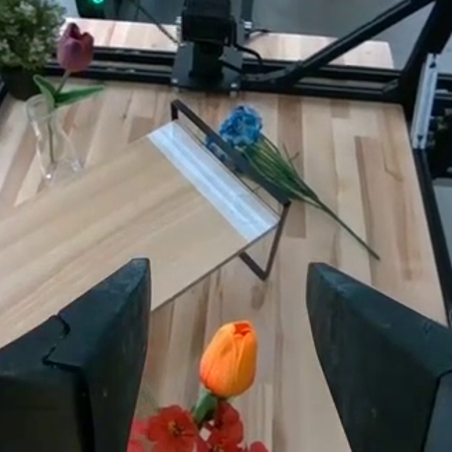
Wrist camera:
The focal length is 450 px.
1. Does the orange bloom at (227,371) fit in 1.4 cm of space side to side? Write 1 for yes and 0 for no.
0
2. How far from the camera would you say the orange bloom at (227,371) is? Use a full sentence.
The orange bloom at (227,371) appears at a camera distance of 28.5 cm.
